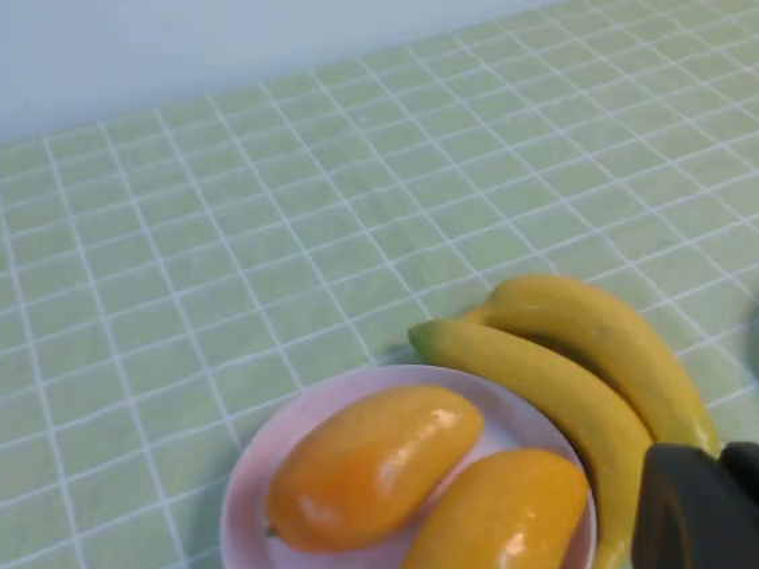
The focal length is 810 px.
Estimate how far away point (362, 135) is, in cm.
63.8
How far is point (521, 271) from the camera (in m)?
0.52
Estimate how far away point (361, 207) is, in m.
0.58
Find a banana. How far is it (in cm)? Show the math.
Position in the image: (576, 316)
Edge pixels: (501, 282), (710, 416)
Apparent span = √((710 - 501)² + (416 - 282)²) = 248 px
Real span ≈ 13.9 cm
Distance = focal length · real span / apparent span = 810 · 13.9 / 248 = 45.4 cm
